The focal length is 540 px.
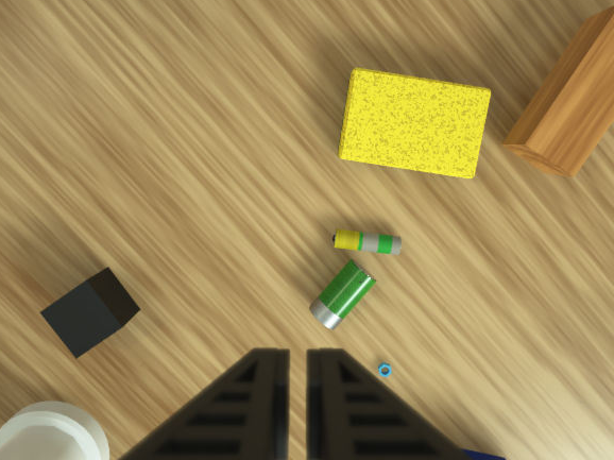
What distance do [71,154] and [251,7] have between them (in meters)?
0.174

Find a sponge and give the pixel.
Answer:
(413, 122)

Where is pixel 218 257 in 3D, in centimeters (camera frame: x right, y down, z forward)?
(-6.9, 2.2, 41.9)

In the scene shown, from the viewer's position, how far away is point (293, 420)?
0.440 meters

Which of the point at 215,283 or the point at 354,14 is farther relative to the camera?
the point at 215,283

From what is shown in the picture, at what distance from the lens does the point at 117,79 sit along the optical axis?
1.306 ft

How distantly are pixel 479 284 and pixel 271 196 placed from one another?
0.582ft

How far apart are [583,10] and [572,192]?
0.133 meters

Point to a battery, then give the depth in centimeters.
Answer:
[367,241], 40.2 centimeters

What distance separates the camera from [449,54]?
1.294 ft

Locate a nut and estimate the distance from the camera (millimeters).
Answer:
(385, 373), 431 millimeters

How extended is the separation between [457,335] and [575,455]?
5.75 inches

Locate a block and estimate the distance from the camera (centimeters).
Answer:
(90, 312), 38.2 centimeters

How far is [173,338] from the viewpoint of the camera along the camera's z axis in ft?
1.409

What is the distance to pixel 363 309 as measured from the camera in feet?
1.395

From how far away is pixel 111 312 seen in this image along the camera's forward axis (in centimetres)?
38.2

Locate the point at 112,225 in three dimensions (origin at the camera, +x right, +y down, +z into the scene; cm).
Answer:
(-15.1, -0.3, 41.5)

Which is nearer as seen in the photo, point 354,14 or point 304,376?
point 354,14

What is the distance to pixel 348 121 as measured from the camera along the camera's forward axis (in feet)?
1.231

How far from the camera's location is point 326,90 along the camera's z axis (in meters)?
0.399

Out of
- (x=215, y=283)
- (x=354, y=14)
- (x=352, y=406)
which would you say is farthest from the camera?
(x=215, y=283)
